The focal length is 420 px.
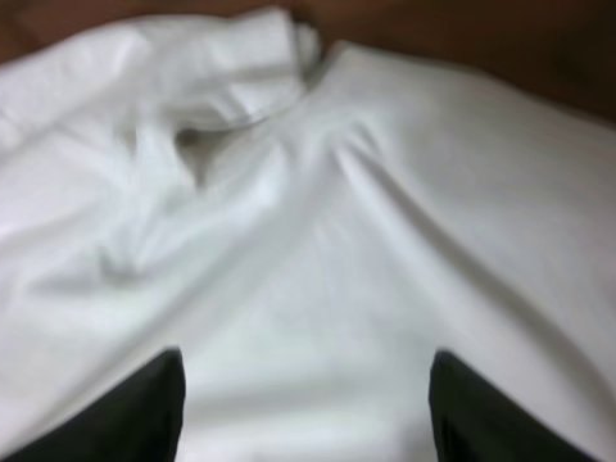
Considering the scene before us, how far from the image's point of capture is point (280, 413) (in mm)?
229

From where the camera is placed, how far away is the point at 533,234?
20.8 centimetres

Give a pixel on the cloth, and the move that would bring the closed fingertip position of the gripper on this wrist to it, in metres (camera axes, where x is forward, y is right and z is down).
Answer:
[324,244], offset (0.129, 0.009, -0.027)

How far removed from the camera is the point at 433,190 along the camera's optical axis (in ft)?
0.704

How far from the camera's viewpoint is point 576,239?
0.671ft

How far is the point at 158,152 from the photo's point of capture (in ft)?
0.782

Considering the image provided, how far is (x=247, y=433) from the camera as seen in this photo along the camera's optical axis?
23.2 centimetres

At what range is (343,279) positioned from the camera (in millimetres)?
223

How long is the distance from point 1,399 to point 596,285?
0.345 metres

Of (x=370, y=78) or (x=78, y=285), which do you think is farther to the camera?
(x=78, y=285)

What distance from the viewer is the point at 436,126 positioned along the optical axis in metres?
0.214

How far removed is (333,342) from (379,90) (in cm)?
13.6

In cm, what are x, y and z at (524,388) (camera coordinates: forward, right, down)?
(20.9, 10.9, 7.9)

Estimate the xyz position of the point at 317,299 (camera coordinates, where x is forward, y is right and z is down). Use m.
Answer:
(0.225, 0.005, 0.037)

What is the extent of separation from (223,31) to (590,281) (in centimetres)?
23.3

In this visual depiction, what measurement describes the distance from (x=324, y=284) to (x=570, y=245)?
125mm
